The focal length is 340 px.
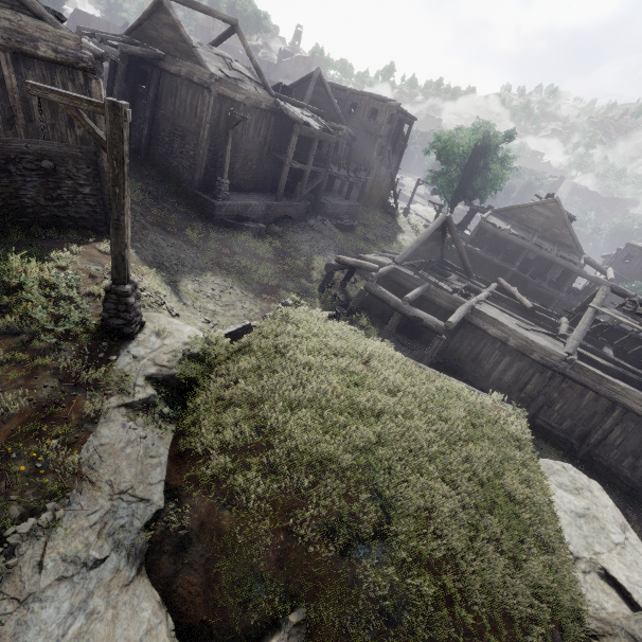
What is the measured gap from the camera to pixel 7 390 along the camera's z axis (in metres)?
5.99

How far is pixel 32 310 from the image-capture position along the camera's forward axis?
766 centimetres

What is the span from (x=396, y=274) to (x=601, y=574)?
1372 centimetres

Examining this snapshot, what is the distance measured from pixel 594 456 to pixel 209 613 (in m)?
16.7

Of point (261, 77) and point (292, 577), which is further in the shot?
point (261, 77)

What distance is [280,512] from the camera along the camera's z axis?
558cm

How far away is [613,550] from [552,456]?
4.63 meters

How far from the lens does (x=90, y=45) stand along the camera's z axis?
13524 millimetres

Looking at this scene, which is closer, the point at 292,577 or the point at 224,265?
the point at 292,577

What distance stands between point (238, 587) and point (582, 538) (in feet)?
34.5

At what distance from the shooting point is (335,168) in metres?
27.6

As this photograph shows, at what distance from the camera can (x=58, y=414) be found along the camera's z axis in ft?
19.5

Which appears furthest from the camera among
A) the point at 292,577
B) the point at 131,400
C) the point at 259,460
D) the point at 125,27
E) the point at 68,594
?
the point at 125,27

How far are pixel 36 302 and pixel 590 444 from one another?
66.4 feet

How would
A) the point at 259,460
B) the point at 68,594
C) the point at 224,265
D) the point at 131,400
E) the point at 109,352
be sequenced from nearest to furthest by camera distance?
the point at 68,594 < the point at 259,460 < the point at 131,400 < the point at 109,352 < the point at 224,265

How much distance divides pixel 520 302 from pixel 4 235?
80.5ft

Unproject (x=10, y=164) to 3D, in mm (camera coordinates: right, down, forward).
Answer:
(-8955, -4503, 9811)

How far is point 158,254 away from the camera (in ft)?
49.5

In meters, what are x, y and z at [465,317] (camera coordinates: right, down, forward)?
(7.13, -0.18, 16.66)

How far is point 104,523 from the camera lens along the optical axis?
4.98m

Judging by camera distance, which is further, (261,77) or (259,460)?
(261,77)

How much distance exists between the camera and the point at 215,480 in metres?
5.80

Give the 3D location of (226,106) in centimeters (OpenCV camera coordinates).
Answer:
(-543, -1233, 1951)
